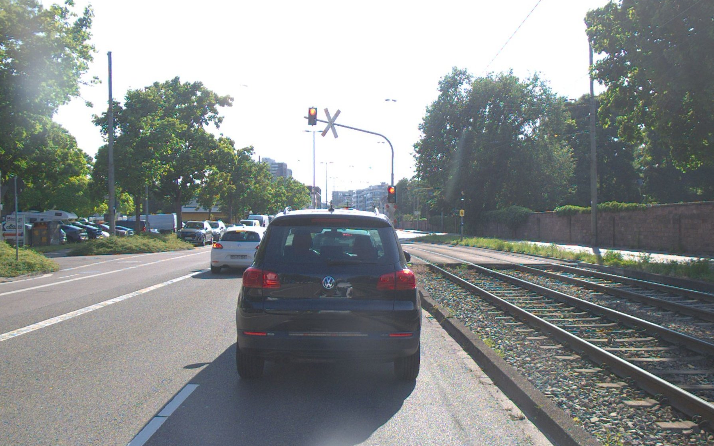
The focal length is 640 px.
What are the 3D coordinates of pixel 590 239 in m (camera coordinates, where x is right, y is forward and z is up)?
(13.82, 37.87, -0.94)

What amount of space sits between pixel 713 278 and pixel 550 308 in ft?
17.9

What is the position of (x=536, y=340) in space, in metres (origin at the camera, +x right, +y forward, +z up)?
(2.43, 8.67, -1.52)

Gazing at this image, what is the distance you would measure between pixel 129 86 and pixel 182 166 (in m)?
8.12

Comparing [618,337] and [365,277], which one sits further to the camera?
[618,337]

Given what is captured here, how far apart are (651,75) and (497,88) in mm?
48298

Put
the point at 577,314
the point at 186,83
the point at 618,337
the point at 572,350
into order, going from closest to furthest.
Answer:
the point at 572,350 < the point at 618,337 < the point at 577,314 < the point at 186,83

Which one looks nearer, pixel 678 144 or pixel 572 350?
pixel 572 350

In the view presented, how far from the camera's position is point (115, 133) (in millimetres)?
39656

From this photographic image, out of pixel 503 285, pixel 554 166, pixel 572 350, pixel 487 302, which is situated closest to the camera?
pixel 572 350

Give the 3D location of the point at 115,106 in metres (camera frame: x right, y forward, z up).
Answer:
(-14.75, 39.61, 6.80)

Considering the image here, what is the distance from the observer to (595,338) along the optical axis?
8886 millimetres

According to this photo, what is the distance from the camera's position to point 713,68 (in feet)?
61.2

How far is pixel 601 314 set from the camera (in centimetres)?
1122

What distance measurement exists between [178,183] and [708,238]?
1500 inches

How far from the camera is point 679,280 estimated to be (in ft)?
52.6

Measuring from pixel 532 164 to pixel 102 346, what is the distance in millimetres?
62307

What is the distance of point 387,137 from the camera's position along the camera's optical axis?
29.1m

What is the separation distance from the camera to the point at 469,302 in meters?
12.7

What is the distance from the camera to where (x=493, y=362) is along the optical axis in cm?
703

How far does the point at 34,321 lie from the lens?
9692 mm

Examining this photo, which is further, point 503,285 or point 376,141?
point 376,141

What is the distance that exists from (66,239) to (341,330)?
1788 inches
